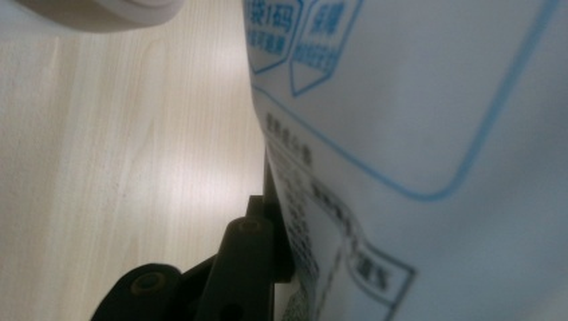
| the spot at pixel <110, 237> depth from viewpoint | 0.18 metres |
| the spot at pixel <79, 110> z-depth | 0.16 metres |
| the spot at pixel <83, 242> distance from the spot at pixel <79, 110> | 0.07 metres |
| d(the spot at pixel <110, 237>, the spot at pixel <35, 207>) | 0.05 metres |
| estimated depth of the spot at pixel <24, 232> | 0.13 metres |
